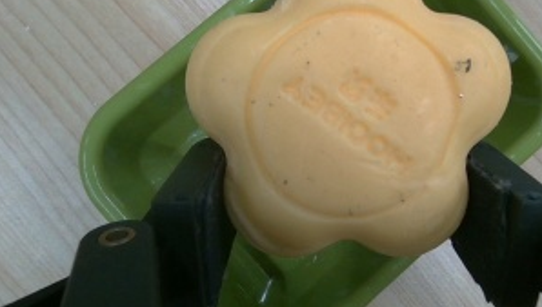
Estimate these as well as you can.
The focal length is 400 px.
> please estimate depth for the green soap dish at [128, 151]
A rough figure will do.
~12 cm
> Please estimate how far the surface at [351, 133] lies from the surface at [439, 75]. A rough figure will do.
~2 cm
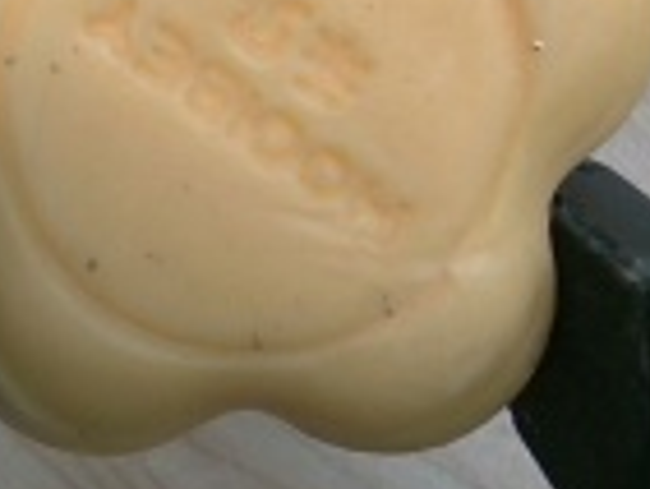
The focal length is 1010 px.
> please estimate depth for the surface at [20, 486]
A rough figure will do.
~15 cm
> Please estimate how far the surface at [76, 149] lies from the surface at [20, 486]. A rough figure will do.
~10 cm
